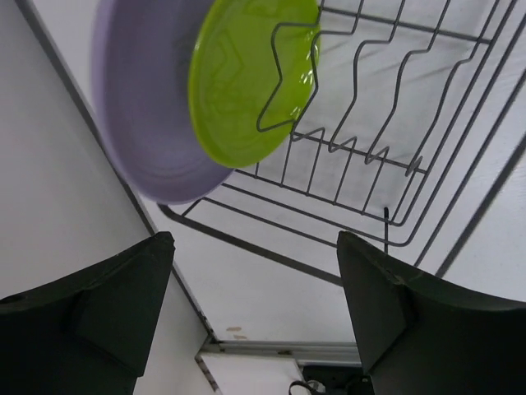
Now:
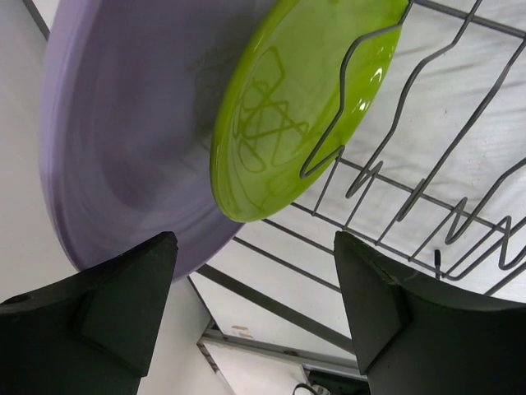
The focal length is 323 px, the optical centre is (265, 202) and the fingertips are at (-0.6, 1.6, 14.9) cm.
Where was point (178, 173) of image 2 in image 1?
[170, 128]
